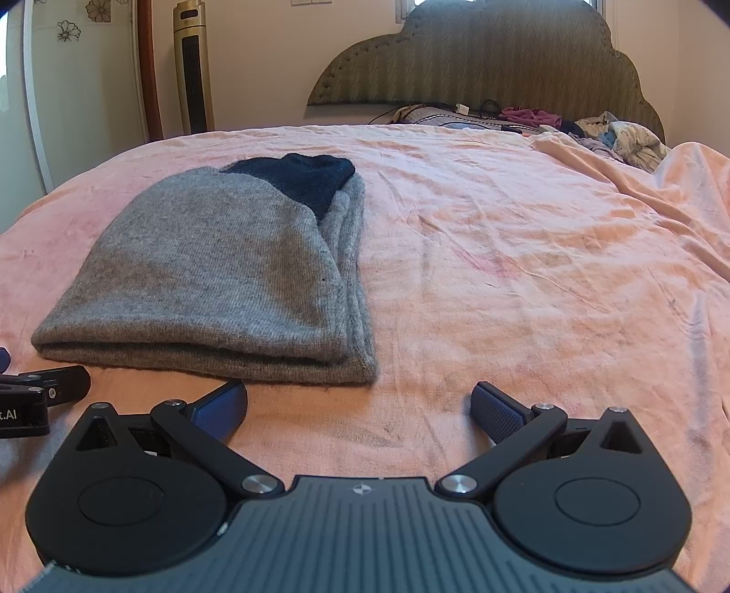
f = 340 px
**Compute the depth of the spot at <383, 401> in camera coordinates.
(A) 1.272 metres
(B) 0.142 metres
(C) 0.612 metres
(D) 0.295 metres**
B

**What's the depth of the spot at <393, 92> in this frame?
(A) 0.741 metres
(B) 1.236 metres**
B

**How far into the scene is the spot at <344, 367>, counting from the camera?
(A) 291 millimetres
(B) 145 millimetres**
B

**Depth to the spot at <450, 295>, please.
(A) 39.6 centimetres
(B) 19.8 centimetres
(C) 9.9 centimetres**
B

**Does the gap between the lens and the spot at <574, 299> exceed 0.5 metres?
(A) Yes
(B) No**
B

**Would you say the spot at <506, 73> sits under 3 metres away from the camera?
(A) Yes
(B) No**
A

